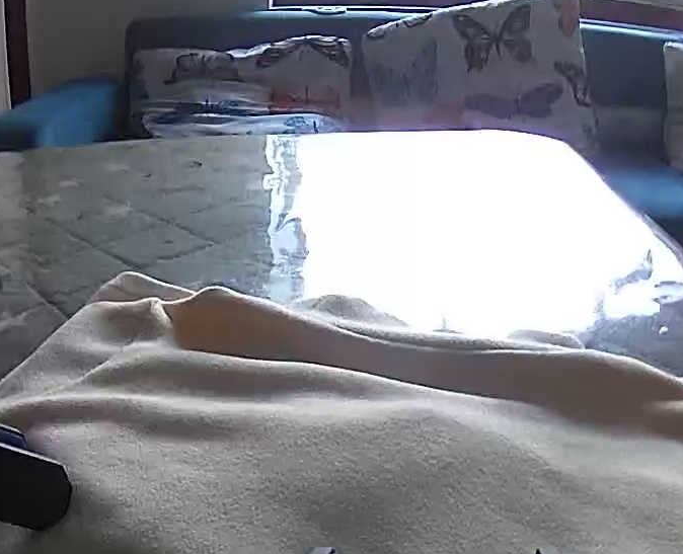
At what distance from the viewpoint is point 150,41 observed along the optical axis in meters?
2.062

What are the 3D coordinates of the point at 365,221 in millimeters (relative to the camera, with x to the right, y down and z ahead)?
(14, -33, 451)

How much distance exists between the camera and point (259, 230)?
17.34 inches

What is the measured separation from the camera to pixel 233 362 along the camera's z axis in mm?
243

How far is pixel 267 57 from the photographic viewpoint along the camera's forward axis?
196.5 cm

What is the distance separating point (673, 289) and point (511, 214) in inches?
5.11

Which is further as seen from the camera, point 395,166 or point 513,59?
point 513,59

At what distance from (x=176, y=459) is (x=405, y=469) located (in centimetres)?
6.4

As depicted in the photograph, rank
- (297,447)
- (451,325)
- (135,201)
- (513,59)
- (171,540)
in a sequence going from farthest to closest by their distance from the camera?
(513,59) → (135,201) → (451,325) → (297,447) → (171,540)

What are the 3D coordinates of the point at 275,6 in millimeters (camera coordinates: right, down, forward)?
(-225, -865, 2293)

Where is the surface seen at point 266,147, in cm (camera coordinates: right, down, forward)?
(-6.5, -11.0, 62.9)

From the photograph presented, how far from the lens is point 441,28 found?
194.3 cm

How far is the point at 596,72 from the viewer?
2.027m

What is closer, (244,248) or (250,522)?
(250,522)

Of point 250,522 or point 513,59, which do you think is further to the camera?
point 513,59

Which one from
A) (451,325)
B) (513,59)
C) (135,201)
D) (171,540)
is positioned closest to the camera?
(171,540)

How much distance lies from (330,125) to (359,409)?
5.644ft

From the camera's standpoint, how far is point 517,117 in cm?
194.3

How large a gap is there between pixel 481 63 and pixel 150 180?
5.122 feet

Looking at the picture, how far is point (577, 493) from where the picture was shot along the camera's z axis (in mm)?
183

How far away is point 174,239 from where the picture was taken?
43.1 cm

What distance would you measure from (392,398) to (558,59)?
6.265 feet

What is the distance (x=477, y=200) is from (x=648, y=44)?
182.6 centimetres
